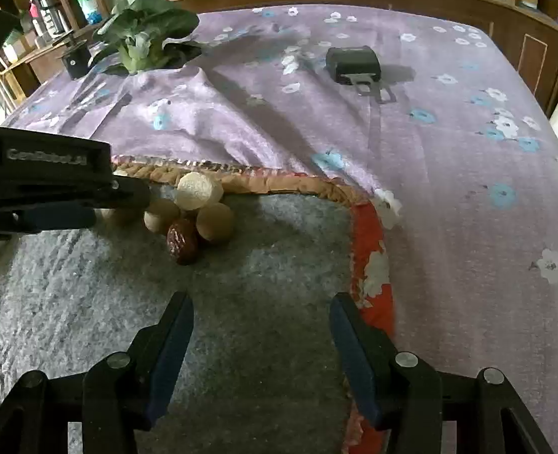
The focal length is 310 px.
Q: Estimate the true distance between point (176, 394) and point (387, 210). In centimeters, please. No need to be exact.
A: Estimated: 15cm.
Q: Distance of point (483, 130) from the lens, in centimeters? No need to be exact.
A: 21cm.
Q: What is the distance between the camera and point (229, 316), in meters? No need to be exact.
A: Estimated at 0.14m.
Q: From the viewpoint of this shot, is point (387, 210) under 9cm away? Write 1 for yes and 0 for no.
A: 0
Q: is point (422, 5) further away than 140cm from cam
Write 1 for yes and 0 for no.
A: 0
